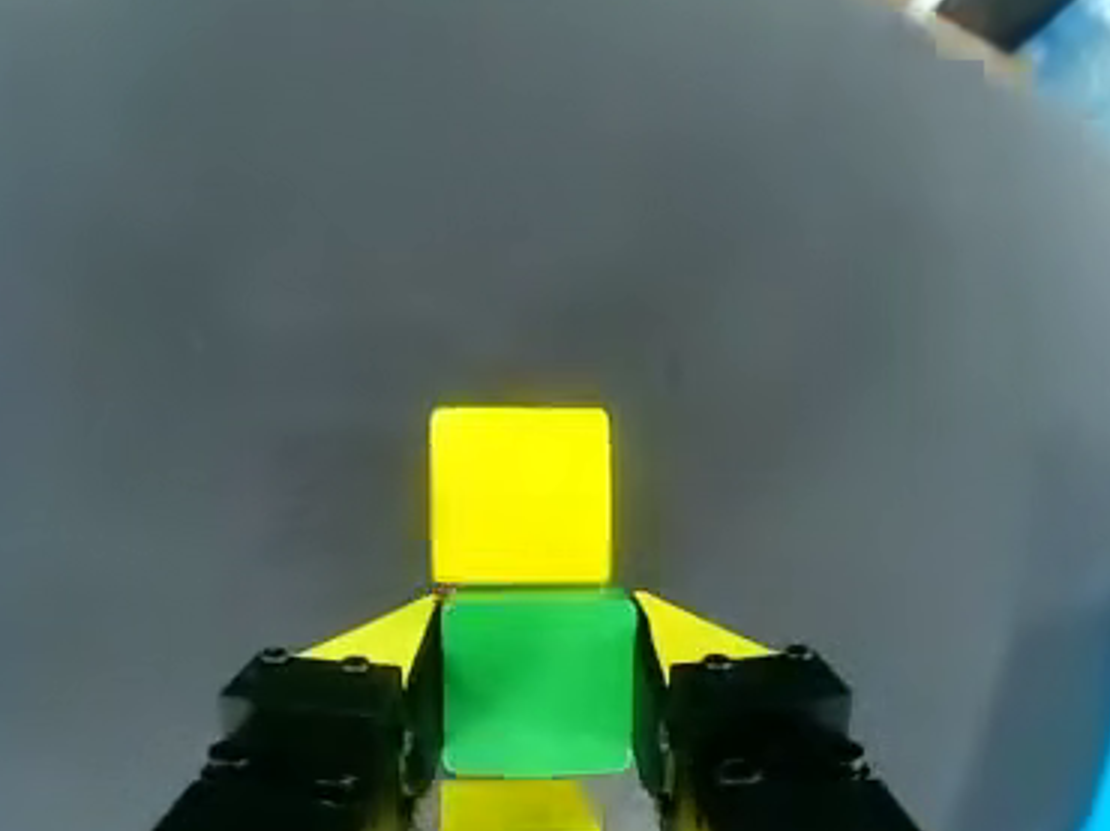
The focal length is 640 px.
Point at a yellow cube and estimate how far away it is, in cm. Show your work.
Location: (523, 472)
Edge pixels: (433, 496), (610, 496)
Size in pixels = 610 - 433 = 177 px
Physical size ≈ 3.0 cm
Depth = focal length · physical size / size in pixels = 640 · 3.0 / 177 = 10.8 cm
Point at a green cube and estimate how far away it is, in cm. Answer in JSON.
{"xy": [535, 664], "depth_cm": 9.6}
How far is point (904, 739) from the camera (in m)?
0.130
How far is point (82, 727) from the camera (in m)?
0.104
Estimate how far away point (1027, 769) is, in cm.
13.1
